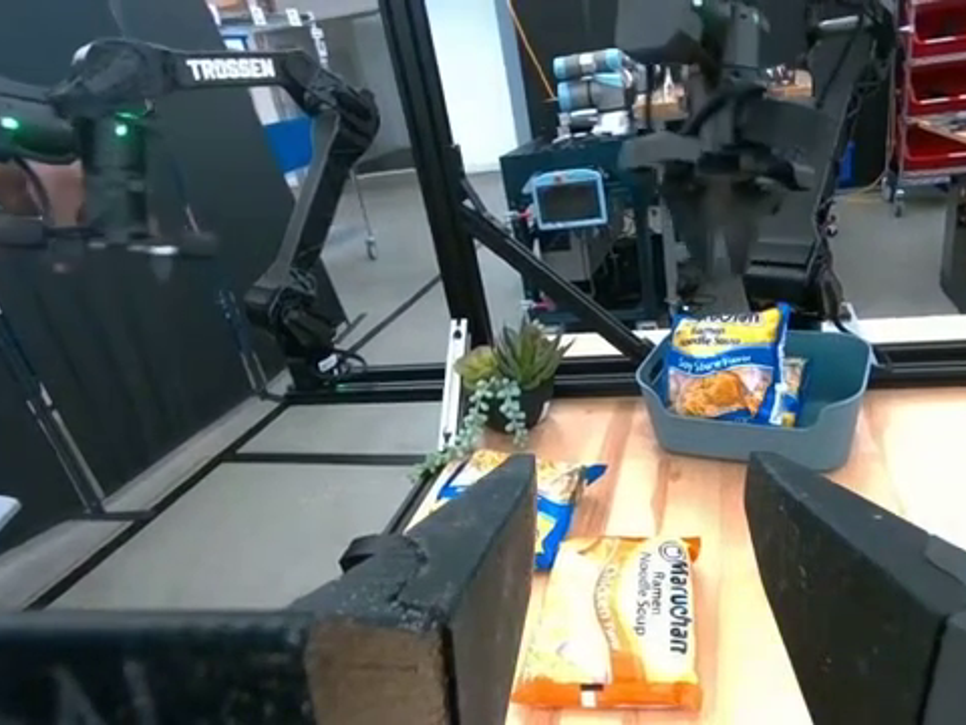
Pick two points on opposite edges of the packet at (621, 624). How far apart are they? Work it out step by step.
True size ≈ 9.8 cm
Endpoints: (538, 624), (693, 624)
Size in pixels = 693 − 538 = 155 px
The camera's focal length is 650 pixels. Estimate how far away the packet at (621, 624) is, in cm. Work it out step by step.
Distance = focal length × true size ÷ size in pixels = 650 × 9.8 ÷ 155 = 41.1 cm
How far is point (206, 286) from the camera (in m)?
2.702
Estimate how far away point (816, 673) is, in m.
0.082
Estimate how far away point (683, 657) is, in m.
0.387
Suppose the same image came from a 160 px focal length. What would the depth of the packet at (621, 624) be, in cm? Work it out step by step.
Distance = focal length × true size ÷ size in pixels = 160 × 9.8 ÷ 155 = 10.1 cm
